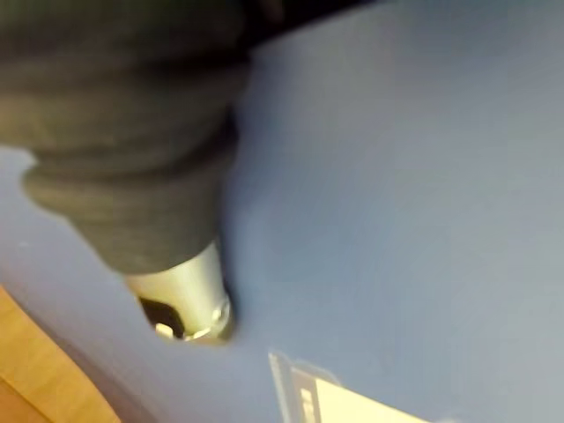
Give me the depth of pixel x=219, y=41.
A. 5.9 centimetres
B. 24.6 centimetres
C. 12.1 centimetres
A. 5.9 centimetres
